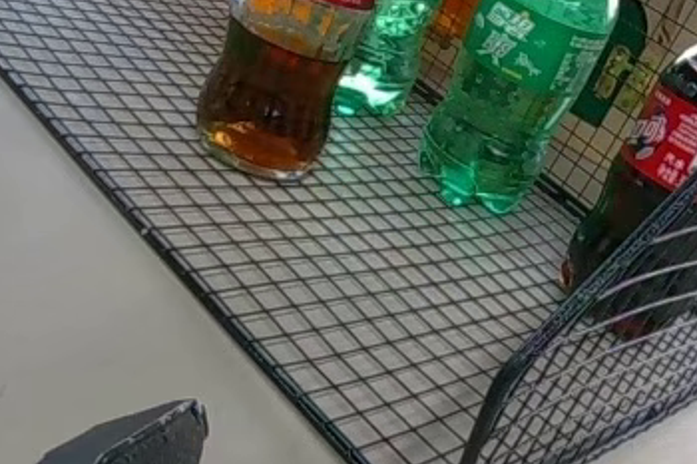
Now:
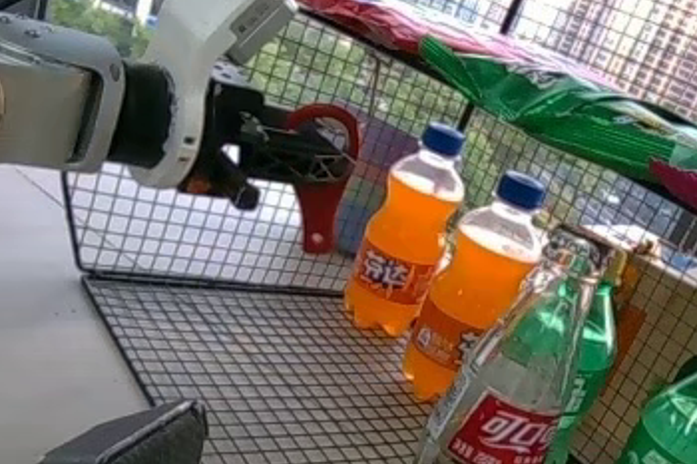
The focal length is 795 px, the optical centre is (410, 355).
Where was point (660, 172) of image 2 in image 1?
out of view
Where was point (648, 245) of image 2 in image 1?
out of view
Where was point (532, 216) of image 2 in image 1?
out of view
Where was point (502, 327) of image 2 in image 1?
out of view
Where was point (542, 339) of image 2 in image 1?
out of view
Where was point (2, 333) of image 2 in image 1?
out of view
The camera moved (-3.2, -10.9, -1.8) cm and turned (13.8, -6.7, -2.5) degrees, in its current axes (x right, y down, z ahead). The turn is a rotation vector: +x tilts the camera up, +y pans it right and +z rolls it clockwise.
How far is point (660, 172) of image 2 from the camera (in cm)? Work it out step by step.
Match in image 1: out of view, so can't triangulate
Estimated depth: about 27.0 cm
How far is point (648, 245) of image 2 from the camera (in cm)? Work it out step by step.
Match in image 1: out of view, so can't triangulate
Estimated depth: about 55.7 cm
